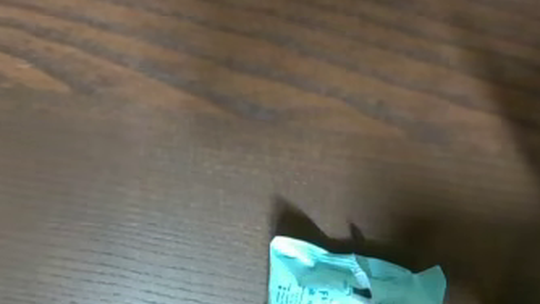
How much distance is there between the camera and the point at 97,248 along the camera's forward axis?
247 millimetres

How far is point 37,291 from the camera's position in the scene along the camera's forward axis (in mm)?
245

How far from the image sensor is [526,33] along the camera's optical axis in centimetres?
26.1

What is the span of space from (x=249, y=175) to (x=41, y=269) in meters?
0.111

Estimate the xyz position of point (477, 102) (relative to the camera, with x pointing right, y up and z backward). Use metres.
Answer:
(0.099, 0.023, -0.259)

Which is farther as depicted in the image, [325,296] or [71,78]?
[71,78]

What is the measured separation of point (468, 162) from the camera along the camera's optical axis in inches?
10.17

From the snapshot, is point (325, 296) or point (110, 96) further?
point (110, 96)

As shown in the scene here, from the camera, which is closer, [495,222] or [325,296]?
[325,296]

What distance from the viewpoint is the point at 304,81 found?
0.254 metres

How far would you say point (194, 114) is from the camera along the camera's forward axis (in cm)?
25.1

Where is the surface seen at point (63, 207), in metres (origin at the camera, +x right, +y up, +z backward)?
(-0.099, -0.027, -0.247)

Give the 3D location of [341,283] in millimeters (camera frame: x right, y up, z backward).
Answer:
(32, -59, -231)

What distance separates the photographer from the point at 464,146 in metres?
0.258

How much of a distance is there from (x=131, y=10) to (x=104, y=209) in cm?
9.5

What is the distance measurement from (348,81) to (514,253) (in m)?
0.117

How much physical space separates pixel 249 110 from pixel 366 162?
6.1 centimetres

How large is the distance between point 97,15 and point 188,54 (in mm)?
46

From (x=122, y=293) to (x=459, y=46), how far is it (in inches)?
7.91

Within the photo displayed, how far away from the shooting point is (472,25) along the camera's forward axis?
25.9 centimetres

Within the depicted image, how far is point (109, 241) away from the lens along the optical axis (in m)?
0.248
